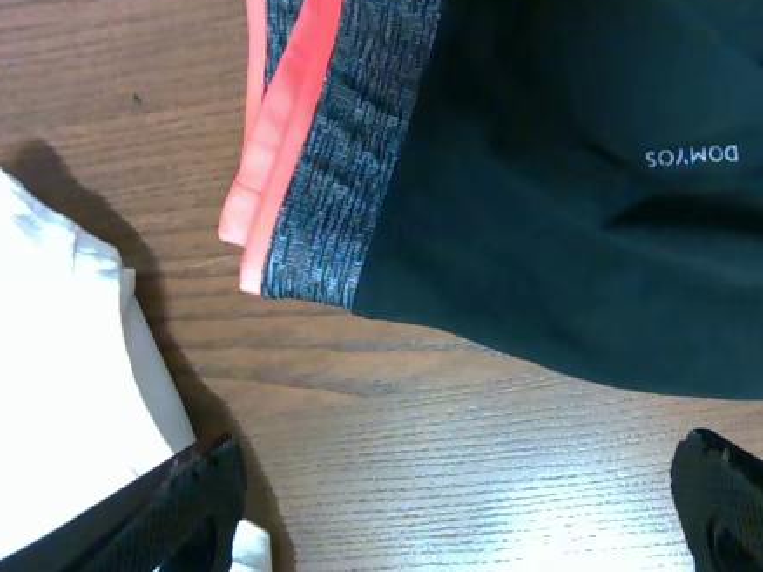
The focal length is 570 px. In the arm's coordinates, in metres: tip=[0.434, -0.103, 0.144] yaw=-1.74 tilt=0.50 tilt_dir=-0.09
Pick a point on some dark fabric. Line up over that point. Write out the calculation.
Dark fabric: at (697, 206)
Going straight down, the gripper lands at: (472, 352)
Error right in the image ≈ 0.095 m
Error up in the image ≈ 0.064 m
Image right, in the arm's axes = (cos(yaw), sin(yaw)) = (cos(-1.74), sin(-1.74)) = (-0.168, -0.986)
Image up, in the arm's axes = (-sin(yaw), cos(yaw)) = (0.986, -0.168)
Move = error right × image right + error up × image up = 0.095 × (-0.168, -0.986) + 0.064 × (0.986, -0.168) = (0.047, -0.104) m
New position = tip + move = (0.434, -0.103) + (0.047, -0.104) = (0.481, -0.207) m
Length of the move = √(0.047² + (-0.104)²) = 0.114 m
Lined up already (within 0.02 m)? 0.114 ≥ 0.02, so no
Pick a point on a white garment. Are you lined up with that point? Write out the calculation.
White garment: at (44, 417)
Going straight down, the gripper lands at: (472, 352)
Error right in the image ≈ -0.164 m
Error up in the image ≈ -0.024 m
Image right, in the arm's axes = (cos(yaw), sin(yaw)) = (cos(-1.74), sin(-1.74)) = (-0.168, -0.986)
Image up, in the arm's axes = (-sin(yaw), cos(yaw)) = (0.986, -0.168)
Move = error right × image right + error up × image up = -0.164 × (-0.168, -0.986) + (-0.024) × (0.986, -0.168) = (0.004, 0.166) m
New position = tip + move = (0.434, -0.103) + (0.004, 0.166) = (0.438, 0.063) m
Length of the move = √(0.004² + 0.166²) = 0.166 m
Lined up (within 0.02 m)? 0.166 ≥ 0.02, so no
